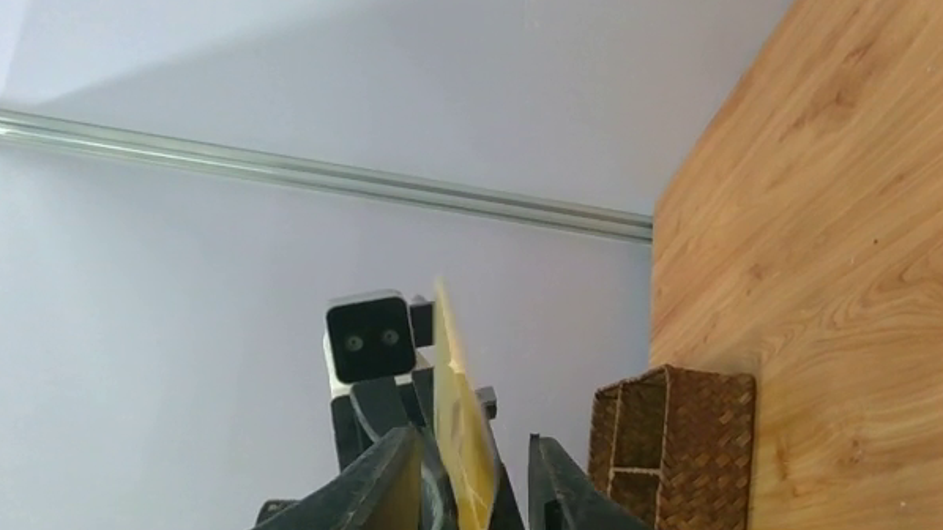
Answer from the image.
> How far must you still advance to be level with the pale tan credit card?
1.3 centimetres
> How far should the hand move laterally to line up with the pale tan credit card?
0.4 centimetres to the left
